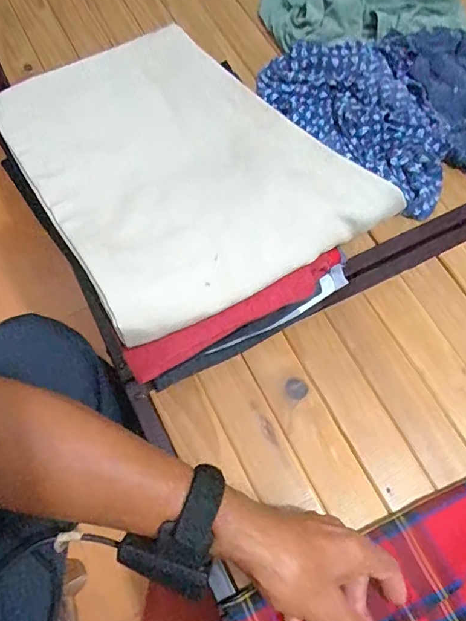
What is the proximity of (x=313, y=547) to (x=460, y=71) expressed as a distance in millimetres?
589

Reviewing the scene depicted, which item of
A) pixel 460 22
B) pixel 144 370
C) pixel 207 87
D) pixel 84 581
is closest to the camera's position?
pixel 144 370

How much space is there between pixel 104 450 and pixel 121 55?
411 mm

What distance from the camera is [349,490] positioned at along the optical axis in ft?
1.441

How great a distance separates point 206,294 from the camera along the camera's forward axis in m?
0.381

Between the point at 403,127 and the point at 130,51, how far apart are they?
1.086 feet

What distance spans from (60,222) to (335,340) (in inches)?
11.39

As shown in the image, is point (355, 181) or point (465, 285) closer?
point (355, 181)

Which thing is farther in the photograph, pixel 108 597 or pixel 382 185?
pixel 108 597

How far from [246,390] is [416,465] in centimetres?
17.2

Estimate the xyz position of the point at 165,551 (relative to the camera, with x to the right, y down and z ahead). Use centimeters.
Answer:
(-5.0, 17.7, 35.3)

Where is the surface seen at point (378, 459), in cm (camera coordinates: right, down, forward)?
(13.6, 13.9, 45.4)

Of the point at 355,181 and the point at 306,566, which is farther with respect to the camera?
the point at 355,181

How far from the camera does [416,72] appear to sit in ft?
1.975

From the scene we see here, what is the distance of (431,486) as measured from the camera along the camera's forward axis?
444 mm

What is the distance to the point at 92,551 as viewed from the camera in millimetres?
757

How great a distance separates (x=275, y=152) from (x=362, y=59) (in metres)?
0.260

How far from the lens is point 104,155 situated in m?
0.449

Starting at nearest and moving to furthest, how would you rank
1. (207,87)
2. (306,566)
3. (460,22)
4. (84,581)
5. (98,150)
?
1. (306,566)
2. (98,150)
3. (207,87)
4. (460,22)
5. (84,581)

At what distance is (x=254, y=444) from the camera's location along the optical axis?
45.1 centimetres

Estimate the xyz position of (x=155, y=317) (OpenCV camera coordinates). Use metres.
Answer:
(-0.060, 0.005, 0.367)

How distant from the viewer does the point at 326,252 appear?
1.374ft

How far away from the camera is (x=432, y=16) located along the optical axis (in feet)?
2.154
